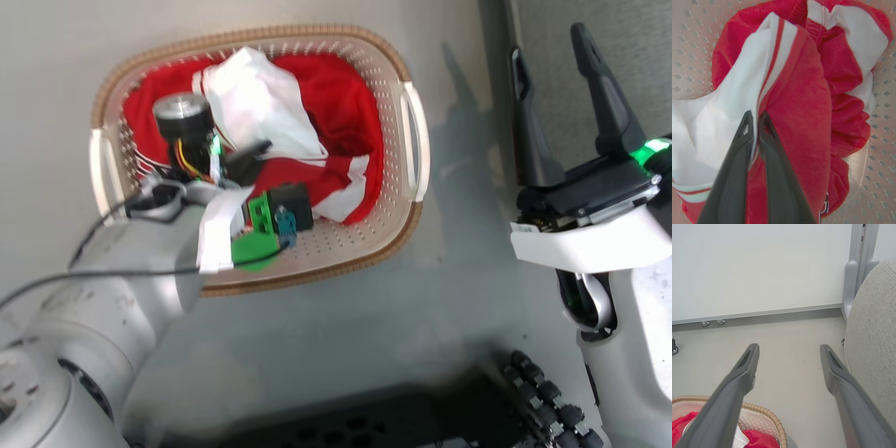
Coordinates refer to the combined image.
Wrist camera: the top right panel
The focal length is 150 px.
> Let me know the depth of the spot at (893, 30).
16.8 centimeters
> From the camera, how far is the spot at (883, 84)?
19.5 centimeters
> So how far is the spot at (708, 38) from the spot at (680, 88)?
6.3 centimeters
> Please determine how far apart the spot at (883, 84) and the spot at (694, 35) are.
21.2 centimeters
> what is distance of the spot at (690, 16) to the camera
12.3 centimeters
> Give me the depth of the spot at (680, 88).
13.0 centimeters
